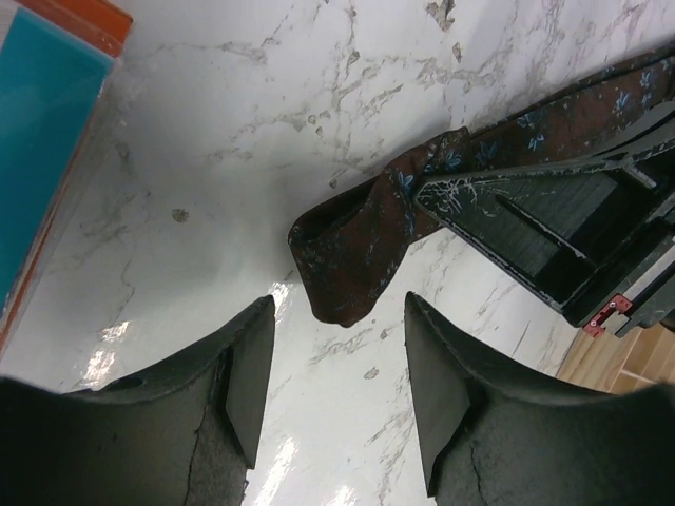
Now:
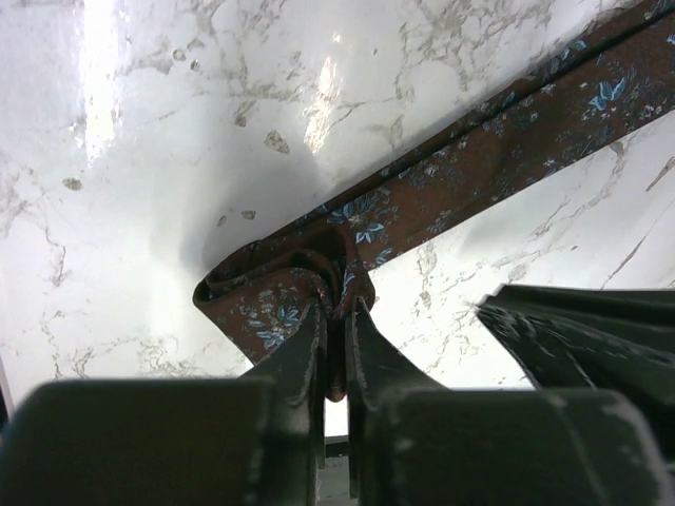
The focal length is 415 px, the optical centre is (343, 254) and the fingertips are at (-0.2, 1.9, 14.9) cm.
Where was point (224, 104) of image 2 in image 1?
[327, 166]
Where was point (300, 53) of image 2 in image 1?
[383, 140]
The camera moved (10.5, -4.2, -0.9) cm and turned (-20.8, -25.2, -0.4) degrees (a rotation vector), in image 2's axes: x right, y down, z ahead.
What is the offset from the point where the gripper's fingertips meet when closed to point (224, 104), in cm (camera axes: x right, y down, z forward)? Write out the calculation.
Match in image 1: (327, 166)
Lens distortion: small
With the camera's turn undone = (327, 166) rotated by (20.8, 25.2, 0.4) degrees = (537, -34)
Shift in x = 537 - 224 = 313 px
Pixels from centre = 537 - 343 = 194 px
Depth = (focal length × move right - pixels from centre × move ahead) / shift = (415 × 10.5 - 194 × (-0.9)) / 313 = (4357.5 - (-174.6)) / 313 = 4532.1 / 313 = 14.5 cm
Right of the camera = (x - centre x) × depth / focal length = (224 - 343) × 14.5 / 415 = -4.2 cm
Down from the camera = (y - centre y) × depth / focal length = (104 - 254) × 14.5 / 415 = -5.2 cm
Offset = (right, down, depth) - fingertips = (-4.2, -5.2, 14.5) - (-0.2, 1.9, 14.9) = (-4.0, -7.1, -0.4) cm
Between the fingers? no
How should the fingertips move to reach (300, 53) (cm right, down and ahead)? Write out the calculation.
Match in image 1: (383, 140)
Lens distortion: small
With the camera's turn undone = (383, 140) rotated by (20.8, 25.2, 0.4) degrees = (628, -93)
Shift in x = 628 - 300 = 328 px
Pixels from centre = 628 - 343 = 285 px
Depth = (focal length × move right - pixels from centre × move ahead) / shift = (415 × 10.5 - 285 × (-0.9)) / 328 = (4357.5 - (-256.5)) / 328 = 4614 / 328 = 14.1 cm
Right of the camera = (x - centre x) × depth / focal length = (300 - 343) × 14.1 / 415 = -1.5 cm
Down from the camera = (y - centre y) × depth / focal length = (53 - 254) × 14.1 / 415 = -6.8 cm
Offset = (right, down, depth) - fingertips = (-1.5, -6.8, 14.1) - (-0.2, 1.9, 14.9) = (-1.3, -8.7, -0.8) cm
Between the fingers? no
